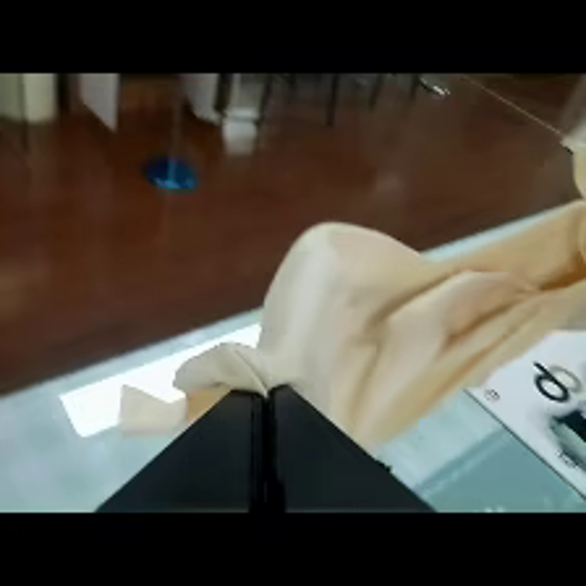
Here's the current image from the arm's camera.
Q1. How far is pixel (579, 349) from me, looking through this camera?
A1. 124.1 cm

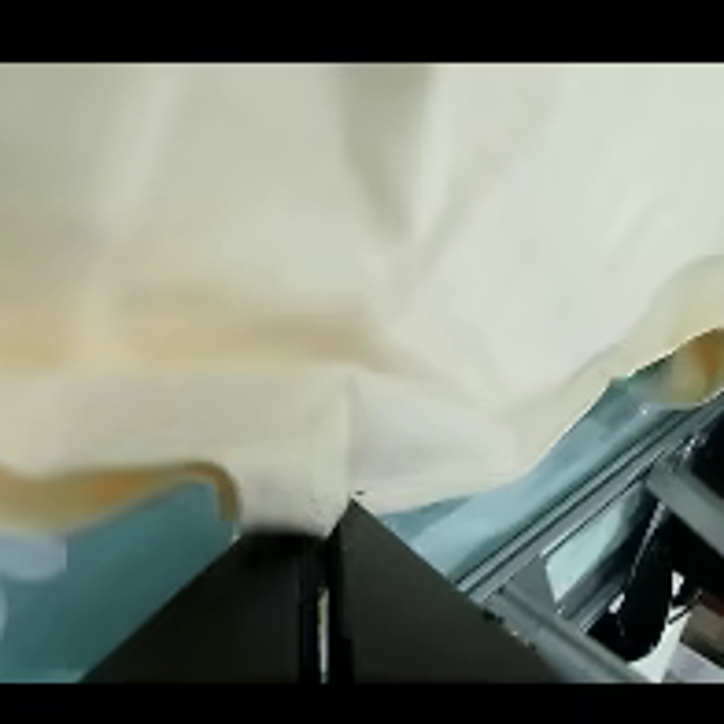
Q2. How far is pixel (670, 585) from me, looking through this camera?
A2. 61.5 cm

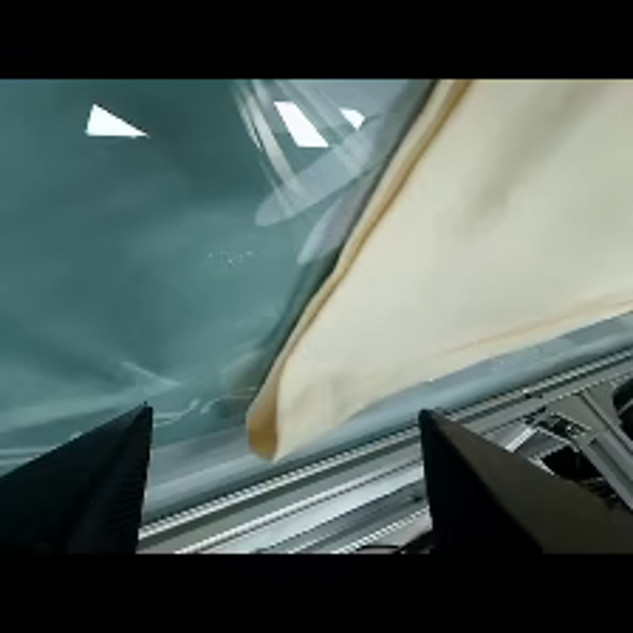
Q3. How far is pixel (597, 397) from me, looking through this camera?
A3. 42.2 cm

